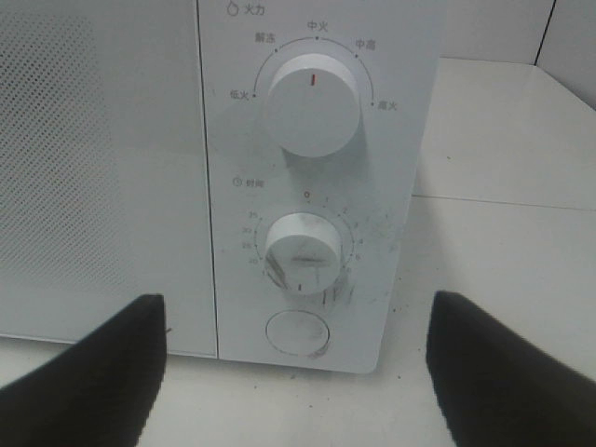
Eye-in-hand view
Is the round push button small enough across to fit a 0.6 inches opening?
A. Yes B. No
B. No
